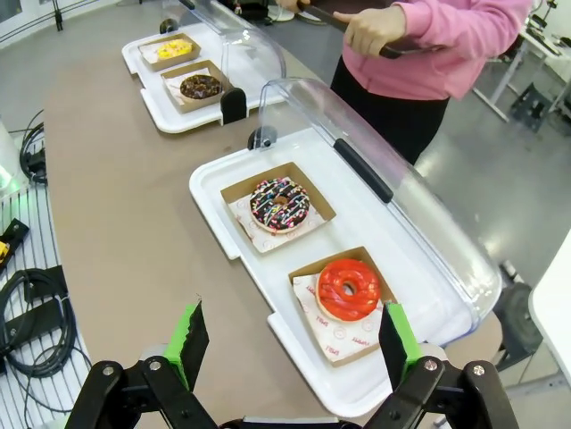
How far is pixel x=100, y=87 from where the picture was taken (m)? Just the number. 0.67
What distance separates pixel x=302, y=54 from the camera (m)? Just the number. 2.52
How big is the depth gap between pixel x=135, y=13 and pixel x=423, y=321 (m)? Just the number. 2.08
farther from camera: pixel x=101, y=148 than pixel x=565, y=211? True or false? False.
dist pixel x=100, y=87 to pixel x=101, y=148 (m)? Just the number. 0.24
